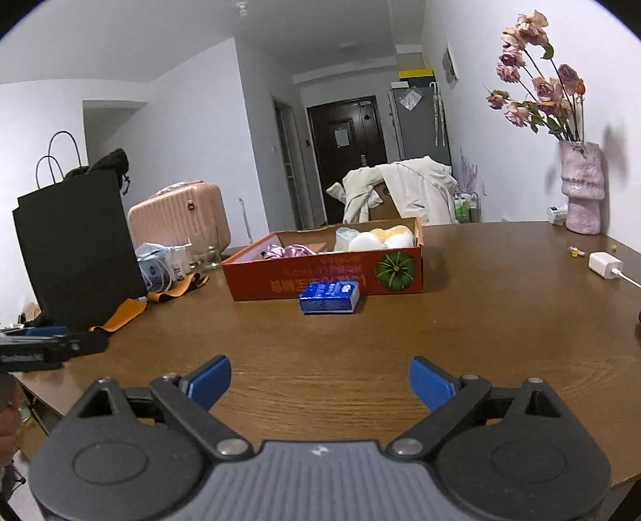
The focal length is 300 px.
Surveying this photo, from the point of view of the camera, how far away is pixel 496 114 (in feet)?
3.851

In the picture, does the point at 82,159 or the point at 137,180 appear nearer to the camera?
the point at 82,159

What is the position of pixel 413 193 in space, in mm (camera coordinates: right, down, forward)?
(406, -424, 1235)

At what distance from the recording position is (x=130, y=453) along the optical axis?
0.046 m

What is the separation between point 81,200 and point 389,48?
446.0cm

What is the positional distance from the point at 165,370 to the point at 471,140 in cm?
231.3

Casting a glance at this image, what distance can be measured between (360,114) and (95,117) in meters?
4.031

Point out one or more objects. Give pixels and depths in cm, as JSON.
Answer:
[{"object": "blue tissue packet", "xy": [329, 297], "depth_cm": 39.8}, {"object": "orange-red cardboard box", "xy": [321, 277], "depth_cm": 44.8}]

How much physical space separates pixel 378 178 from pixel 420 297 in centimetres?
102.8

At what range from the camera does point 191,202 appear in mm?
771

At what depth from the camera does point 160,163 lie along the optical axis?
300.2 centimetres

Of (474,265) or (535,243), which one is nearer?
(474,265)

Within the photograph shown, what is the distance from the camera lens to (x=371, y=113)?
4198 millimetres

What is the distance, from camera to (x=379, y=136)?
4.322m

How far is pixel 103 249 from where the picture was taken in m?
0.512

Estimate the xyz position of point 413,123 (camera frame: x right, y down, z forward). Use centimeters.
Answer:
(96.5, -175.3, 269.1)

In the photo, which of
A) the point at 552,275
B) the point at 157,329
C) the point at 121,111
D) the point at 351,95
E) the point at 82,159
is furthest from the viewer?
the point at 351,95

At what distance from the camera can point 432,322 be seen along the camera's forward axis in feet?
1.120
